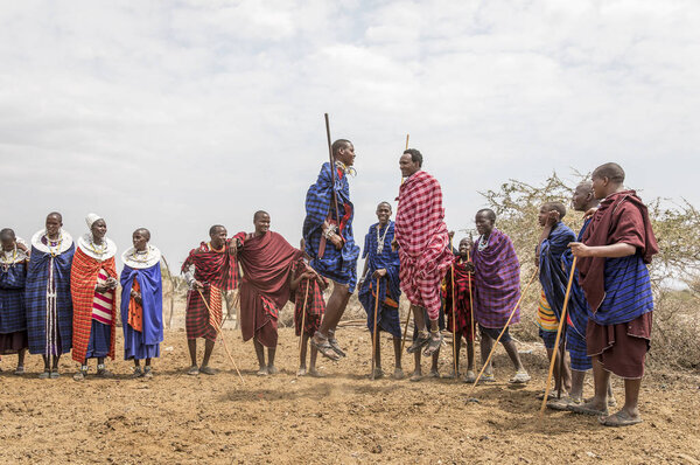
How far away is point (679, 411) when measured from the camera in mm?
5438

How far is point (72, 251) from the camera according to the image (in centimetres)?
800

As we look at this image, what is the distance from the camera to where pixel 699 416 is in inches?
209

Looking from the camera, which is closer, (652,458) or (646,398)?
(652,458)

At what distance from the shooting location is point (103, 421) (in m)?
5.27

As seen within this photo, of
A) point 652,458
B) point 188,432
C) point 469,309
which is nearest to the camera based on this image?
point 652,458

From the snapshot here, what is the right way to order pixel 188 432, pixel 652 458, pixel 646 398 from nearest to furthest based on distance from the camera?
pixel 652 458 → pixel 188 432 → pixel 646 398

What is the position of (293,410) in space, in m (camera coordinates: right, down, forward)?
(-0.56, 1.75, 5.61)

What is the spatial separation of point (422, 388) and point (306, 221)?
236 centimetres

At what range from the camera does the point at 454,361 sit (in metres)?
7.36

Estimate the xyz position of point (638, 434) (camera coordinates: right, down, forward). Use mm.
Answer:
(2327, 1622, 4605)

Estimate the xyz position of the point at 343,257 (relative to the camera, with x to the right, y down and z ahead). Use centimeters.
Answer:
(-7, 28, 643)

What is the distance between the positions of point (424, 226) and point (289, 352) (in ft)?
14.5

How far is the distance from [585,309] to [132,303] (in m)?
5.66

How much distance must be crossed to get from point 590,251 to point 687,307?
4.82 metres

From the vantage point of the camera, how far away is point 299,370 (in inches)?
301

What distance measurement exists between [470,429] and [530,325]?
490cm

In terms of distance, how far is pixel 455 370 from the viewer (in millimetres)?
7488

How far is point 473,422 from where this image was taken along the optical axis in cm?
505

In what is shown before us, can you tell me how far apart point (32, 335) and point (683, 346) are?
29.2 ft

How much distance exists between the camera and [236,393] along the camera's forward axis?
655 cm

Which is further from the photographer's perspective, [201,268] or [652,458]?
[201,268]
